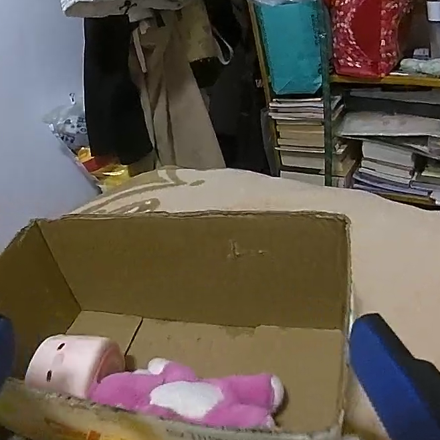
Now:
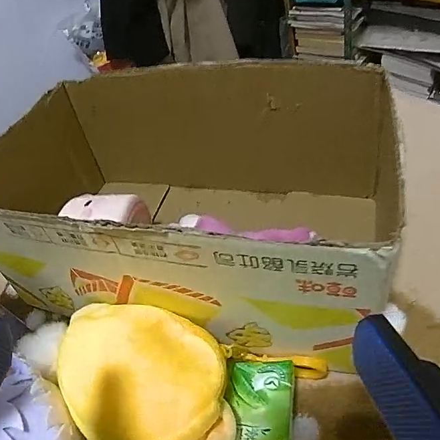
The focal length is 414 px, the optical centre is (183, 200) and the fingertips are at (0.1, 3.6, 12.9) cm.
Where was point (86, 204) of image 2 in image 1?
[59, 347]
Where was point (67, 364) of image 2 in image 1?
out of view
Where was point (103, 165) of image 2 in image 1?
[79, 295]
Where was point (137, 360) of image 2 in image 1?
out of view
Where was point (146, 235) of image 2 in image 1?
[105, 411]
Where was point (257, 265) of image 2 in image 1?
out of view
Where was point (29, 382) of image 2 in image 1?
out of view
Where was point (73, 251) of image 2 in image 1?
[44, 406]
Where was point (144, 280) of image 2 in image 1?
[109, 435]
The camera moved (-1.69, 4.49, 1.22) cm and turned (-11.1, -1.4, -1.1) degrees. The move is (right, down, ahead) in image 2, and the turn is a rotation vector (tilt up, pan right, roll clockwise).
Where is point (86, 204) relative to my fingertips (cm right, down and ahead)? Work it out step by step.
In image 1: (59, 347)
Lens distortion: too large to triangulate
Estimated depth ≈ 27.0 cm
Right of the camera = (x - centre x) * depth / focal length = (86 - 183) * 27.0 / 414 = -6.3 cm
Down from the camera = (y - centre y) * depth / focal length = (204 - 200) * 27.0 / 414 = 0.3 cm
Offset = (right, down, depth) - fingertips = (-6.3, 0.3, 27.0) - (0.1, 3.6, 12.9) = (-6.4, -3.3, 14.1) cm
Would the fingertips close on that exact spot? no
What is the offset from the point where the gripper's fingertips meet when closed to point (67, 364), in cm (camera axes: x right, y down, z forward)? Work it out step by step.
In image 1: out of view, so can't triangulate
Estimated depth ≈ 17.5 cm
Right of the camera ≈ -5.4 cm
Down from the camera ≈ 7.6 cm
Offset = (right, down, depth) - fingertips = (-5.4, 7.6, 17.5) - (0.1, 3.6, 12.9) = (-5.5, 4.0, 4.6) cm
Would the fingertips close on that exact spot? no
